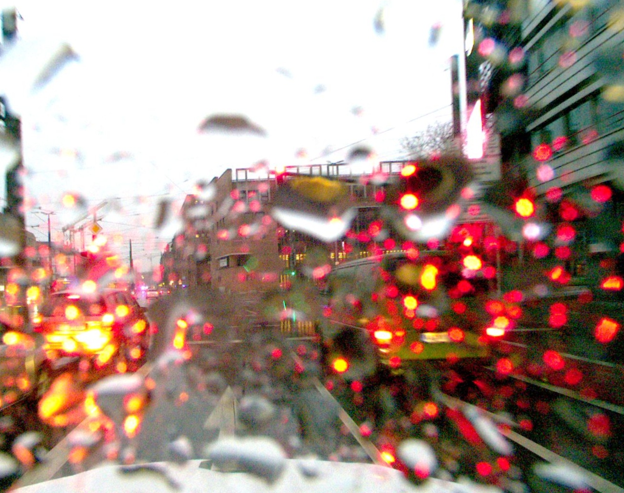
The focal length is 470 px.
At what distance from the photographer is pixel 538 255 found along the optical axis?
21902 mm

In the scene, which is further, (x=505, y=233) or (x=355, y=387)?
(x=505, y=233)

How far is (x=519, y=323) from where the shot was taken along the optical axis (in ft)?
71.4

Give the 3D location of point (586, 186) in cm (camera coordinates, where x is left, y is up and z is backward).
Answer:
(-1078, 228, -2140)

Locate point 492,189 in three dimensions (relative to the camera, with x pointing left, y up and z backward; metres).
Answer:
(-7.67, 2.40, -22.50)

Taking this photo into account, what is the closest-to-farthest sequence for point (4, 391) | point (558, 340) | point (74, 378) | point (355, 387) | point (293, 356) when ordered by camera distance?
point (4, 391), point (355, 387), point (74, 378), point (293, 356), point (558, 340)

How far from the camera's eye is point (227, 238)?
75299 millimetres

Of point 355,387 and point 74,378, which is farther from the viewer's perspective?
point 74,378

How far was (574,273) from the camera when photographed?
21.3 metres

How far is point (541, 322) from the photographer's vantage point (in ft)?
70.8

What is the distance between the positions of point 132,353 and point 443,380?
519 centimetres

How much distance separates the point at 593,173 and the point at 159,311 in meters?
15.3

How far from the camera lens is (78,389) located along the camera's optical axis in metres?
7.51

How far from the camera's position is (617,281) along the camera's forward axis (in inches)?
819

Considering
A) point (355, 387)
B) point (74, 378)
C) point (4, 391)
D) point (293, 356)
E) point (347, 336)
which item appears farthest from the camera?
point (293, 356)

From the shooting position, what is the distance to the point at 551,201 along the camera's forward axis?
2177 cm

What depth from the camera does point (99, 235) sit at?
17.9 metres

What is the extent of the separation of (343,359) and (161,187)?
14.6 meters

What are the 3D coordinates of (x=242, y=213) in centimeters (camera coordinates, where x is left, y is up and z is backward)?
(1178, 533, -7521)

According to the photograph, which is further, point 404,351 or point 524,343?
point 524,343

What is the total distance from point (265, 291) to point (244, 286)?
3438 mm

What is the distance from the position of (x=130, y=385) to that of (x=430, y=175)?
737 inches

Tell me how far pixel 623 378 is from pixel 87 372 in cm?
842
